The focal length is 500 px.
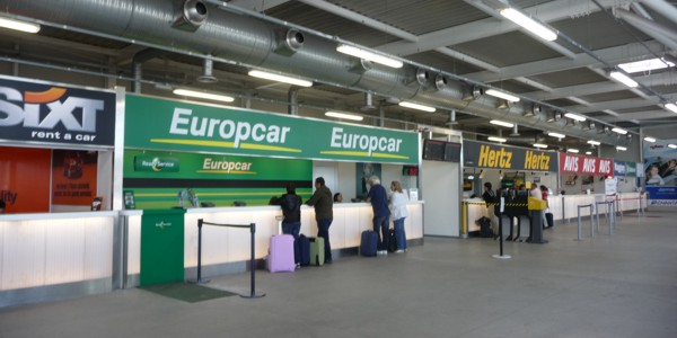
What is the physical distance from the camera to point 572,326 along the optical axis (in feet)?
16.1

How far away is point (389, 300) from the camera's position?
6.14 metres

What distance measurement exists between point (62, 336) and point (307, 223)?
5360 mm

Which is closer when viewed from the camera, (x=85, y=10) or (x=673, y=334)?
(x=673, y=334)

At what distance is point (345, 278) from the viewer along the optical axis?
25.1 ft

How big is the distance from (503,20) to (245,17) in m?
4.98

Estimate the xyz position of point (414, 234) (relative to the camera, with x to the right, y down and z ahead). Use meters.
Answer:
(1.84, 1.59, 12.05)

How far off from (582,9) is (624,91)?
1066 centimetres

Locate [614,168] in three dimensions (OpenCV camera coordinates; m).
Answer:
(13.33, -0.03, 24.12)

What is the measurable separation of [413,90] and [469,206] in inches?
186

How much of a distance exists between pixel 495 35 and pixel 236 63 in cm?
626

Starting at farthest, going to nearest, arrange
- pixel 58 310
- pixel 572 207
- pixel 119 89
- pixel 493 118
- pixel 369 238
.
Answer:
pixel 572 207
pixel 493 118
pixel 369 238
pixel 119 89
pixel 58 310

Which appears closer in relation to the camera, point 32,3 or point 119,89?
point 32,3

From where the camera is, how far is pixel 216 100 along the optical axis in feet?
48.0

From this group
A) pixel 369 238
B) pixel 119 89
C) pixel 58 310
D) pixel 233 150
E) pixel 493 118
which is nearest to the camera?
pixel 58 310

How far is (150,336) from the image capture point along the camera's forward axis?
15.2ft

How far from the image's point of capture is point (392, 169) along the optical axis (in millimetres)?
15656

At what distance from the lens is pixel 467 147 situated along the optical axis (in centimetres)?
1396

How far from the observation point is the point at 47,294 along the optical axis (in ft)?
20.4

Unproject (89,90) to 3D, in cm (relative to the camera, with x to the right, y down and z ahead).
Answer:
(-336, -106, 674)

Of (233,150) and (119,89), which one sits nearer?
(119,89)

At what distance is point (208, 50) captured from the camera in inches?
278

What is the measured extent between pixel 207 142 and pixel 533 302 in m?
5.39
